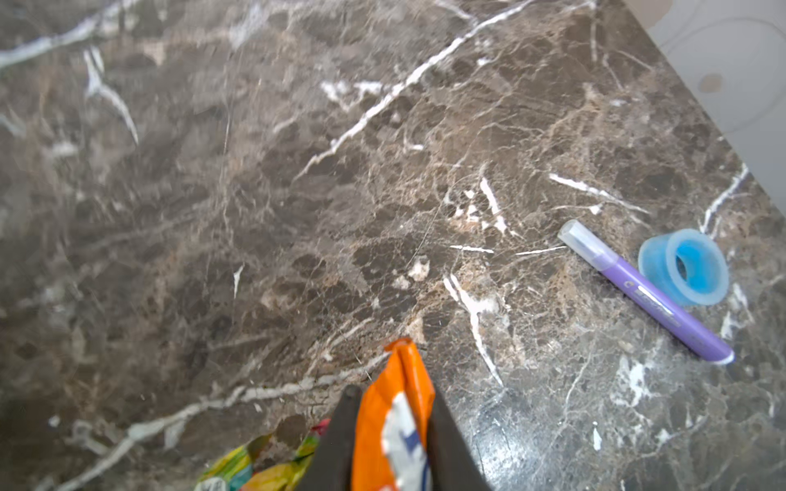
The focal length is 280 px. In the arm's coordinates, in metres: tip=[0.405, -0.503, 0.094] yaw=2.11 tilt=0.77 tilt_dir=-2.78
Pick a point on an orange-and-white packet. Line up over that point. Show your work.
Orange-and-white packet: pixel (404, 374)
Going straight down, the gripper lands at: (390, 399)
Offset right in the picture ~ 0.002 m
Offset up in the picture ~ 0.009 m
Picture right, in the arm's axes = (cos(yaw), sin(yaw)) = (cos(2.11), sin(2.11)) = (-0.513, 0.858)
Picture up, in the arm's axes = (-sin(yaw), cos(yaw)) = (-0.858, -0.513)
Move = offset right * picture right + offset up * picture up = 0.002 * (-0.513, 0.858) + 0.009 * (-0.858, -0.513) = (-0.009, -0.003) m
Target = tip + move = (0.405, -0.503) + (-0.009, -0.003) = (0.396, -0.506) m
Length of the move = sqrt((-0.009)**2 + (-0.003)**2) = 0.009 m
Lined up to begin with (within 0.02 m)? 0.009 < 0.02, so yes
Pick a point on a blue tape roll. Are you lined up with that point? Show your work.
Blue tape roll: pixel (655, 268)
Going straight down, the gripper lands at: (390, 399)
Offset right in the picture ~ 0.196 m
Offset up in the picture ~ 0.061 m
Picture right, in the arm's axes = (cos(yaw), sin(yaw)) = (cos(2.11), sin(2.11)) = (-0.513, 0.858)
Picture up, in the arm's axes = (-sin(yaw), cos(yaw)) = (-0.858, -0.513)
Move = offset right * picture right + offset up * picture up = 0.196 * (-0.513, 0.858) + 0.061 * (-0.858, -0.513) = (-0.153, 0.137) m
Target = tip + move = (0.405, -0.503) + (-0.153, 0.137) = (0.252, -0.366) m
Length of the move = sqrt((-0.153)**2 + 0.137**2) = 0.205 m
Lined up (within 0.02 m)? 0.205 >= 0.02, so no
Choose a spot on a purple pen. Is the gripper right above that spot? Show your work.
Purple pen: pixel (651, 293)
Going straight down, the gripper lands at: (390, 399)
Offset right in the picture ~ 0.185 m
Offset up in the picture ~ 0.044 m
Picture right, in the arm's axes = (cos(yaw), sin(yaw)) = (cos(2.11), sin(2.11)) = (-0.513, 0.858)
Picture up, in the arm's axes = (-sin(yaw), cos(yaw)) = (-0.858, -0.513)
Move = offset right * picture right + offset up * picture up = 0.185 * (-0.513, 0.858) + 0.044 * (-0.858, -0.513) = (-0.133, 0.136) m
Target = tip + move = (0.405, -0.503) + (-0.133, 0.136) = (0.272, -0.367) m
Length of the move = sqrt((-0.133)**2 + 0.136**2) = 0.190 m
Lined up (within 0.02 m)? 0.190 >= 0.02, so no
